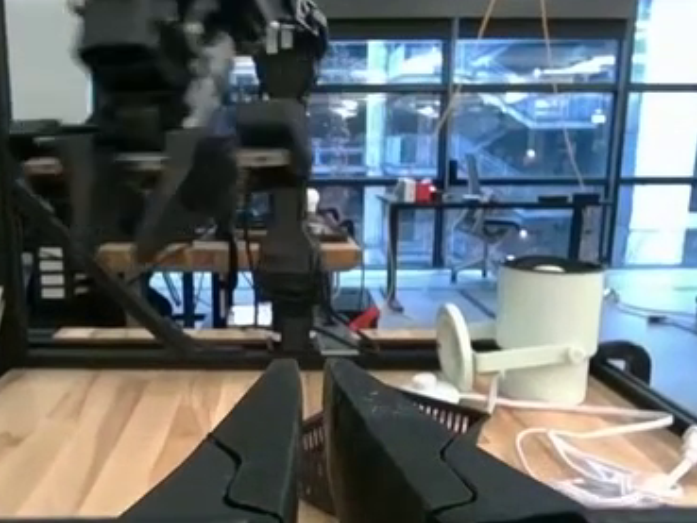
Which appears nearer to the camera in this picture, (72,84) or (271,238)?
(271,238)

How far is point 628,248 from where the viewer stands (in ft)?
16.227

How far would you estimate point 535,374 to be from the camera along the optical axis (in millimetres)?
662

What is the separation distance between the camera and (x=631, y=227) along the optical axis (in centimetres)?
492.0

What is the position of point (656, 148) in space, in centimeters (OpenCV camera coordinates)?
(225.2, -83.3, 490.6)

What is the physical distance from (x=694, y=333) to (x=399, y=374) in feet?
12.069

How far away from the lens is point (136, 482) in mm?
477

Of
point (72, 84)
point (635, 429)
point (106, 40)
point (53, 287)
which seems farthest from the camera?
point (72, 84)

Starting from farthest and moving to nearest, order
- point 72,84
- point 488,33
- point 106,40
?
1. point 488,33
2. point 72,84
3. point 106,40

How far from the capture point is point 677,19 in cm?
481.4

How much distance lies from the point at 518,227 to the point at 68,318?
3.641m

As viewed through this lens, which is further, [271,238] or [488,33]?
[488,33]

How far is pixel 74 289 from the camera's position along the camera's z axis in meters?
1.789

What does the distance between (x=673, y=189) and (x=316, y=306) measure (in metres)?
4.824

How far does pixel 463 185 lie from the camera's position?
4753 mm

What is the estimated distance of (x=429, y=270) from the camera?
4.713 meters

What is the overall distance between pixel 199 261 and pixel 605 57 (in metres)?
4.087

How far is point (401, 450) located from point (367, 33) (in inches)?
188.34

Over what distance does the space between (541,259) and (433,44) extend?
13.820ft

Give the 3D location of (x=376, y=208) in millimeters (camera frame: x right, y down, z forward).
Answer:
(189, -389, 4639)

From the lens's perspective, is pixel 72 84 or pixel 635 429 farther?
pixel 72 84

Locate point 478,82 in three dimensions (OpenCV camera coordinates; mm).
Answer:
(926, -1306, 4690)

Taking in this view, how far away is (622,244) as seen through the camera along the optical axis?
493.2 centimetres
